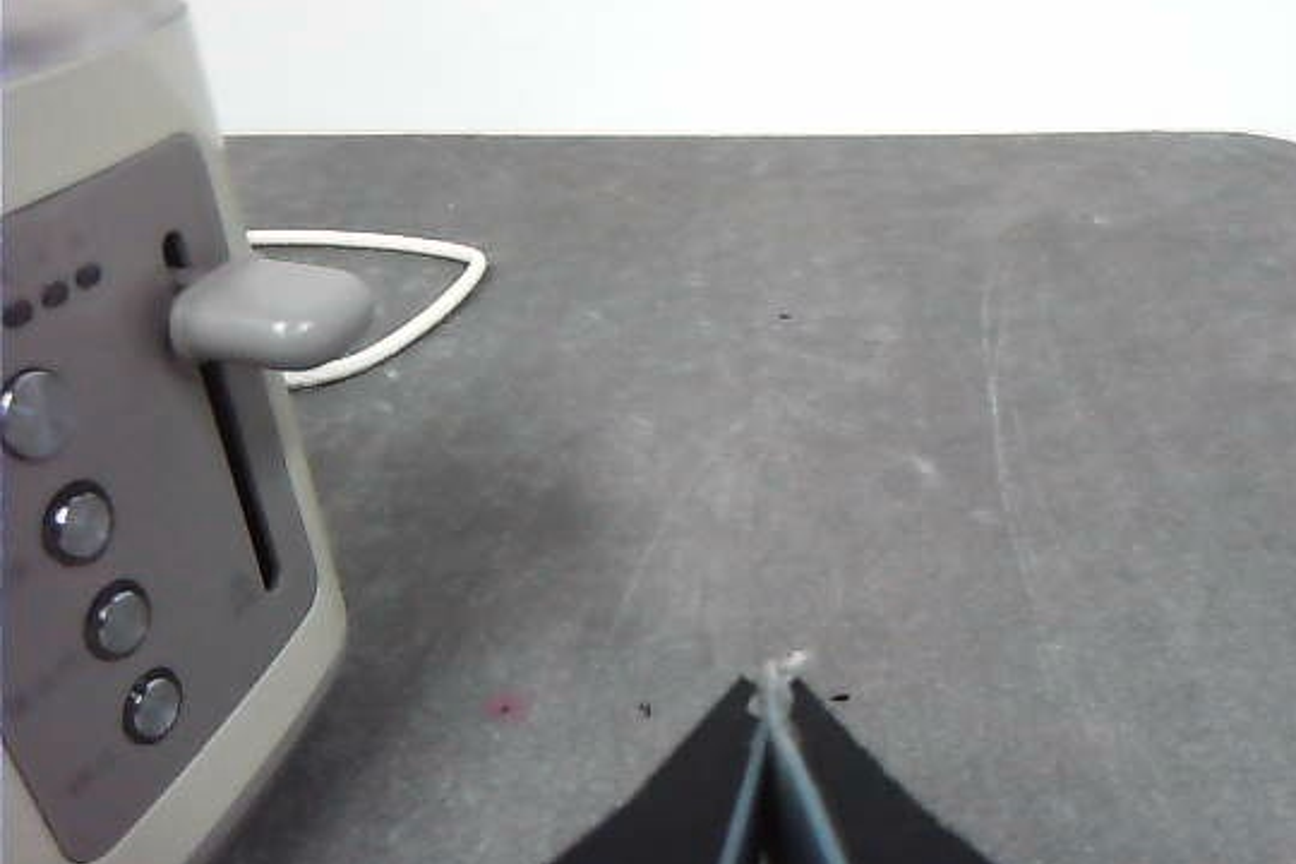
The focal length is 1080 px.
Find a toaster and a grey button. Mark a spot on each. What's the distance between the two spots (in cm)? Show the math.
Toaster: pixel (174, 598), depth ~ 20.2 cm
Grey button: pixel (121, 613), depth ~ 18.9 cm
Difference across the image ~ 0.2 cm
Depth difference = 20.2 - 18.9 = 1.3 cm
Straight-line distance = sqrt(difference across the image**2 + depth difference**2) = sqrt(0.2**2 + 1.3**2) = 1.3 cm
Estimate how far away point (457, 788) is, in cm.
26.6
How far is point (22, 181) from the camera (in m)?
0.161
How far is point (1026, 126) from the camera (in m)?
0.728
